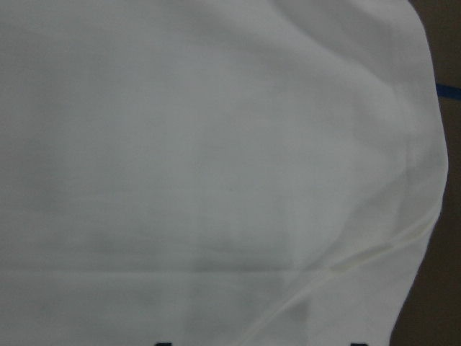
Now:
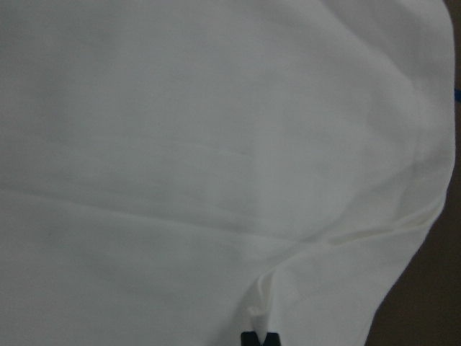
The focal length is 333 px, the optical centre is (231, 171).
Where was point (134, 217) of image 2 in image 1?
[128, 277]
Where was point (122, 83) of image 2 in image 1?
[99, 142]
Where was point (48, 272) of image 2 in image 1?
out of view
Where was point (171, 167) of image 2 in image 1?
[159, 219]
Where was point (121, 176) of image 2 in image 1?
[110, 238]
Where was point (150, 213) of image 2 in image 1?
[144, 269]
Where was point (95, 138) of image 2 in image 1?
[79, 203]
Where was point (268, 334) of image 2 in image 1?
out of view
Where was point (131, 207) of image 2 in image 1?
[124, 268]
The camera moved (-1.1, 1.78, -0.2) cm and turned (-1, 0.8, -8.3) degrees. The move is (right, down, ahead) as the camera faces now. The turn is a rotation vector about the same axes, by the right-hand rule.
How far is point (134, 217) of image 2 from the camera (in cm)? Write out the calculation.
Match in image 1: (128, 277)
Lens distortion: small
Corrected for the turn = (128, 277) rotated by (1, -0.8, 8.3) degrees = (110, 255)
Parallax in y = 255 − 217 = 38 px
Pixels from centre = 255 − 171 = 84 px
Depth = (focal length × move down − pixels from centre × move ahead) / parallax = (333 × 1.78 − 84 × (-0.2)) / 38 = (592.74 − (-16.8)) / 38 = 609.54 / 38 = 16.0 cm
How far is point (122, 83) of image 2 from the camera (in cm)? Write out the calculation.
Match in image 1: (99, 142)
Lens distortion: small
Corrected for the turn = (99, 142) rotated by (1, -0.8, 8.3) degrees = (99, 117)
Parallax in y = 117 − 83 = 34 px
Pixels from centre = 117 − 171 = -54 px
Depth = (focal length × move down − pixels from centre × move ahead) / parallax = (333 × 1.78 − (-54) × (-0.2)) / 34 = (592.74 − 10.8) / 34 = 581.94 / 34 = 17.1 cm
